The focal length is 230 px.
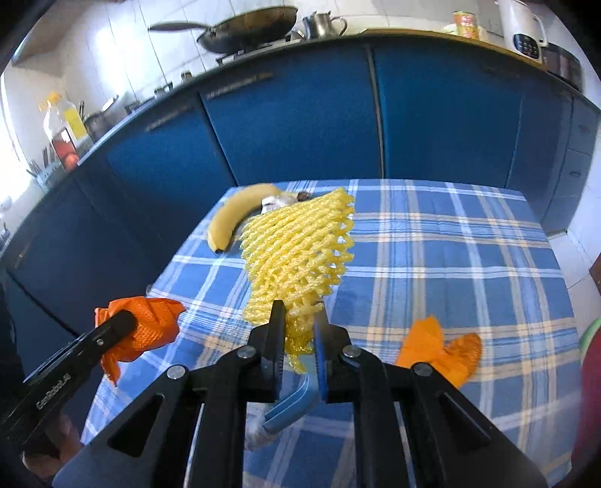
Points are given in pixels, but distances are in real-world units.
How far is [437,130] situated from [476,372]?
53.1 centimetres

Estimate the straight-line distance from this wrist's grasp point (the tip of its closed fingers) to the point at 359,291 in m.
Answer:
0.102

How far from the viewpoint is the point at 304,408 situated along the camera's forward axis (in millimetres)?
95

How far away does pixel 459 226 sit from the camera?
231 mm

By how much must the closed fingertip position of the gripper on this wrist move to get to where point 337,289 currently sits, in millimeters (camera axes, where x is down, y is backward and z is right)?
(4, -92, 36)

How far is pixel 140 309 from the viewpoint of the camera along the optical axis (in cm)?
14.5

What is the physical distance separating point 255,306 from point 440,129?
57.4 centimetres

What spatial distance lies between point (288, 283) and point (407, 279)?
0.146 meters

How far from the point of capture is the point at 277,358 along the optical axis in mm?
76

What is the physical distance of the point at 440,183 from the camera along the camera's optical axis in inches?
11.71

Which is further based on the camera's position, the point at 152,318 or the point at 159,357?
the point at 159,357

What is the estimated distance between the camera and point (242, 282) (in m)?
0.258

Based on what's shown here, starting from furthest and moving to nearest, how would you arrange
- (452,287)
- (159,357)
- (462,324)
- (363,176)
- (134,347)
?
1. (363,176)
2. (159,357)
3. (452,287)
4. (462,324)
5. (134,347)

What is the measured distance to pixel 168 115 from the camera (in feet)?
1.374

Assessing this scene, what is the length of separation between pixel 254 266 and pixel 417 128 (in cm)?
52.1

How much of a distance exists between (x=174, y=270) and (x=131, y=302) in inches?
6.75

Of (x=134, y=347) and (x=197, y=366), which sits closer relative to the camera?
(x=134, y=347)

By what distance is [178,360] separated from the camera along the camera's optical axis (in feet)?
0.658

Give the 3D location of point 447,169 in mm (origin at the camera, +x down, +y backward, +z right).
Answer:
(-215, -504, 402)

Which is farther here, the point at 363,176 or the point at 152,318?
the point at 363,176

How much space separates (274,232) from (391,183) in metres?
0.258

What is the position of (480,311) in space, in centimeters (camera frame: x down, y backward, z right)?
(5.8, -15.8, 16.7)

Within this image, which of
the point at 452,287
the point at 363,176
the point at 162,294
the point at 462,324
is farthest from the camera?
the point at 363,176

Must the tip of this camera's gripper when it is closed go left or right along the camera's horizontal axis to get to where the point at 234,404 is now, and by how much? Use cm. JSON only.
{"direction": "left", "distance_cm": 1.9}

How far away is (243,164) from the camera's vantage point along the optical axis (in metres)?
0.530

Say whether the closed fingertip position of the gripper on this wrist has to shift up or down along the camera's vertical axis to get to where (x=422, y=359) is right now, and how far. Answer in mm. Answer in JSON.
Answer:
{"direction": "down", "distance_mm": 46}

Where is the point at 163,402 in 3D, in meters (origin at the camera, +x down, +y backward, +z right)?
(0.046, -0.048, -0.041)
